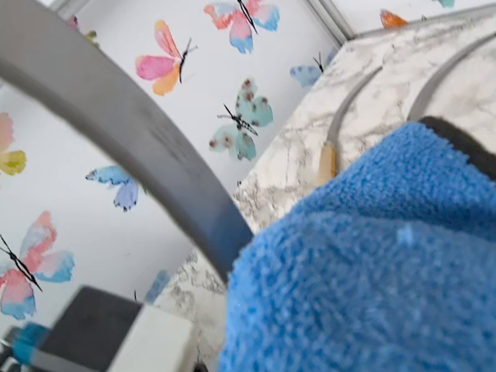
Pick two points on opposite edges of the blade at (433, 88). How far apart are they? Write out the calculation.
Actual size ≈ 13.7 cm
Opposite edges: (406, 117), (481, 37)
Apparent size = sqrt((481 - 406)^2 + (117 - 37)^2) = 110 px
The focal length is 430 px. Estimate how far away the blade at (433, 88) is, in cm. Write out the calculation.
Depth = focal length * actual size / apparent size = 430 * 13.7 / 110 = 53.6 cm
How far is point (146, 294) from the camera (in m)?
0.737
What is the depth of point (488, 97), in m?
0.465
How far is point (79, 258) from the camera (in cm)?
69.1
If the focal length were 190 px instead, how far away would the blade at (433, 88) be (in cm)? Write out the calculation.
Depth = focal length * actual size / apparent size = 190 * 13.7 / 110 = 23.7 cm
